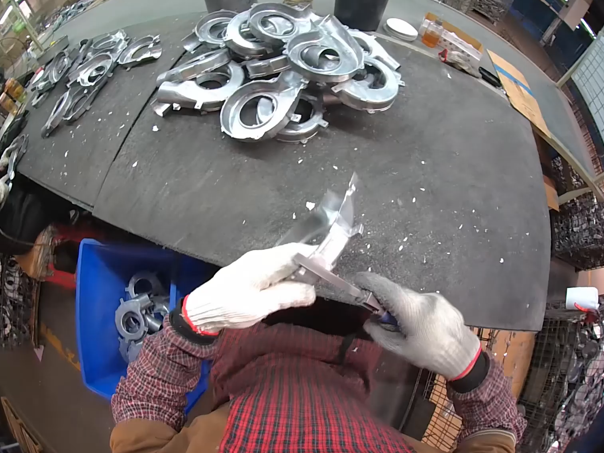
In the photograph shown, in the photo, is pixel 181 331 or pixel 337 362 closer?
pixel 181 331

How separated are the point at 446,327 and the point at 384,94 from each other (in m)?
0.418

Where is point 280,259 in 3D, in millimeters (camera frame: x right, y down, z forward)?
(-22, 34, 251)

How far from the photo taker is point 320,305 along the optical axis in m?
0.542

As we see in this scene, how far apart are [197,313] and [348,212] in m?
0.211

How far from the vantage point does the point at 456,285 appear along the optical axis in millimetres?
419

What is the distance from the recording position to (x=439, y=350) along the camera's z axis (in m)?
0.218

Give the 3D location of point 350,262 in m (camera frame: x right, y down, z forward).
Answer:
(0.084, 0.063, 0.421)

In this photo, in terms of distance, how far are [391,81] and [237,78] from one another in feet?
1.118

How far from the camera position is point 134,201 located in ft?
1.383

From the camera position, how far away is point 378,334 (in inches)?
10.56

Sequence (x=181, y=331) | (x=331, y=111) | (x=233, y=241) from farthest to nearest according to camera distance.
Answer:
1. (x=331, y=111)
2. (x=233, y=241)
3. (x=181, y=331)

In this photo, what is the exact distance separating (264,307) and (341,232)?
0.116 m

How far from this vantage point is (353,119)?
1.644 feet

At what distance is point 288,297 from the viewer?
0.249 metres

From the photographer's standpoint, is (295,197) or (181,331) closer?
(181,331)

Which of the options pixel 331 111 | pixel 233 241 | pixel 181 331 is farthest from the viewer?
pixel 331 111

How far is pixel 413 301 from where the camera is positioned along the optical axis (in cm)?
24.5

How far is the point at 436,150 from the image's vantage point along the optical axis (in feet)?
1.621

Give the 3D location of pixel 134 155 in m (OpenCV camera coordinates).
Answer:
(-0.384, -0.162, 0.451)

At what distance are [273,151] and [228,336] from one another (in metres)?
0.431

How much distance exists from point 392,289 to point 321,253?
87mm
